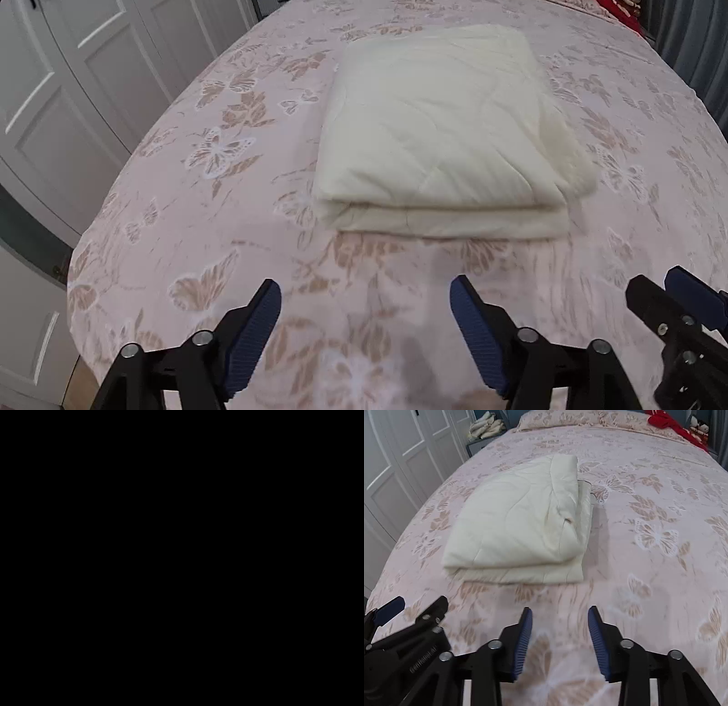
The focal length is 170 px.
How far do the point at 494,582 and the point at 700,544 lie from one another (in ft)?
1.478

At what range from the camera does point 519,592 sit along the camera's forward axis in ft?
0.920

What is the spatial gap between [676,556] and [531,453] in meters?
0.717

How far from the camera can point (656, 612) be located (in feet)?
0.705

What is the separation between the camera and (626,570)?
0.879ft

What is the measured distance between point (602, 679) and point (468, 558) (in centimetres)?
26.0

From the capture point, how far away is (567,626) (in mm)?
232

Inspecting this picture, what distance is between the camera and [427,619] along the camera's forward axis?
0.106 metres

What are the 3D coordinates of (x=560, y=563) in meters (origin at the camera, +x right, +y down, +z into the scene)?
(0.021, 0.009, 0.249)

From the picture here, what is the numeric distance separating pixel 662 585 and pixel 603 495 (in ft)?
0.888

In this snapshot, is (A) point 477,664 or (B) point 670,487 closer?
(A) point 477,664

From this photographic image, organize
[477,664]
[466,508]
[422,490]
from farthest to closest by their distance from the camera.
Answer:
1. [422,490]
2. [466,508]
3. [477,664]

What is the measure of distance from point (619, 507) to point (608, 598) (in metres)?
0.235

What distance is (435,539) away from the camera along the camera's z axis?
1.381 feet

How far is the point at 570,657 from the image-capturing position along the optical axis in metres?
0.204

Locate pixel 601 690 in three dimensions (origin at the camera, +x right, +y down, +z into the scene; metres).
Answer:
(0.070, 0.175, 0.168)

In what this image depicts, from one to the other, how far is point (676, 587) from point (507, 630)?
281 millimetres

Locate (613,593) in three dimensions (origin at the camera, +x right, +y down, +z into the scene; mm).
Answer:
(107, 56, 249)

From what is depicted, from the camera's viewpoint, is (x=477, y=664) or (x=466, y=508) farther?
(x=466, y=508)

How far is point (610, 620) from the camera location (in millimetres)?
225

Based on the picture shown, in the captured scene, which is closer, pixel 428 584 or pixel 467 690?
pixel 467 690

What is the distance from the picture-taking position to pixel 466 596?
0.295m

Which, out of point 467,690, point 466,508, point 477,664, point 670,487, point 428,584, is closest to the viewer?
point 477,664
